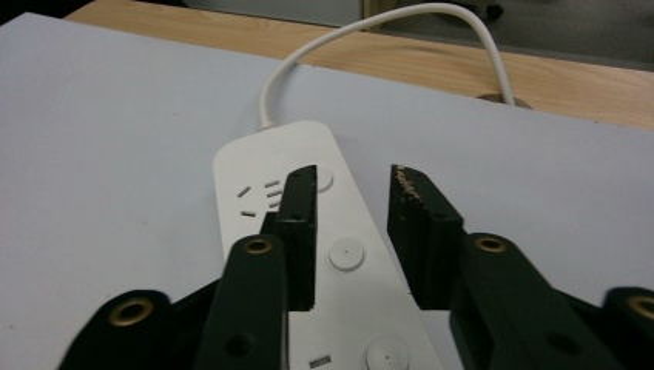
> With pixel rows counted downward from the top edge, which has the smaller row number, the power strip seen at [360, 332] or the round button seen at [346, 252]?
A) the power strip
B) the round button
B
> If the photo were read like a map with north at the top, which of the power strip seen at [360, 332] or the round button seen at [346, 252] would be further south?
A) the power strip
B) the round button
A
